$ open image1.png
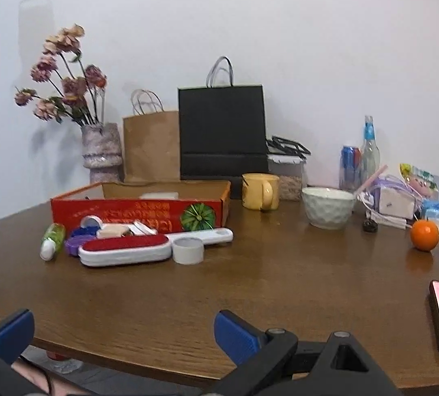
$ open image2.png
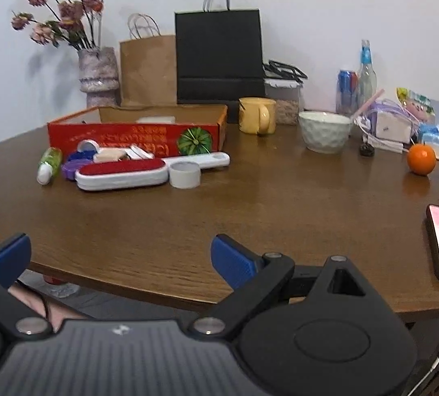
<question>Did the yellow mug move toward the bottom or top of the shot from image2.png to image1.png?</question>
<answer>bottom</answer>
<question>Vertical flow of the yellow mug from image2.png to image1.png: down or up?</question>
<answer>down</answer>
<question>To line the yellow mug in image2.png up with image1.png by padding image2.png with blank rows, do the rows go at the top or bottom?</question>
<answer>top</answer>
